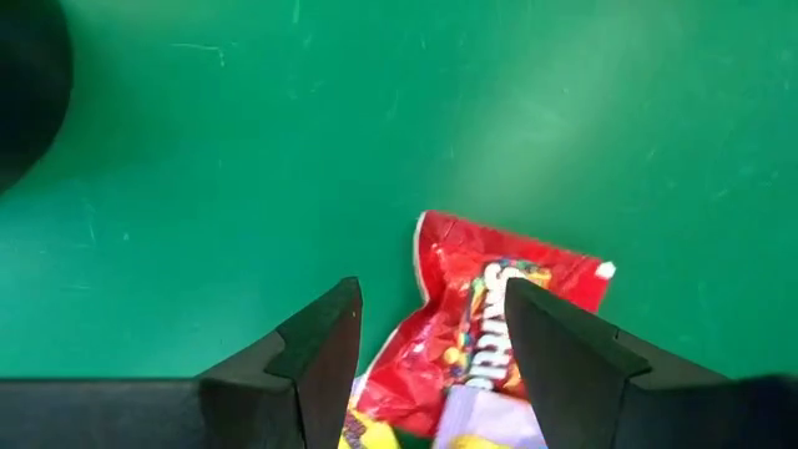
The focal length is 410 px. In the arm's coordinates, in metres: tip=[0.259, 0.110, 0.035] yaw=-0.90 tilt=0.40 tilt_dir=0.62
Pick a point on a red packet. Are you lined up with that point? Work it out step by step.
Red packet: pixel (447, 349)
Spot straight below the gripper: (429, 288)
Offset right in the picture ~ 0.005 m
Offset up in the picture ~ -0.021 m
Picture right, in the arm's axes = (cos(yaw), sin(yaw)) = (cos(-0.90), sin(-0.90)) = (0.622, -0.783)
Picture up, in the arm's axes = (-sin(yaw), cos(yaw)) = (0.783, 0.622)
Move = offset right * picture right + offset up * picture up = 0.005 * (0.622, -0.783) + (-0.021) * (0.783, 0.622) = (-0.013, -0.017) m
Target = tip + move = (0.259, 0.110) + (-0.013, -0.017) = (0.246, 0.093) m
Length of the move = sqrt((-0.013)**2 + (-0.017)**2) = 0.021 m
Lined up (within 0.02 m)? 0.021 >= 0.02, so no
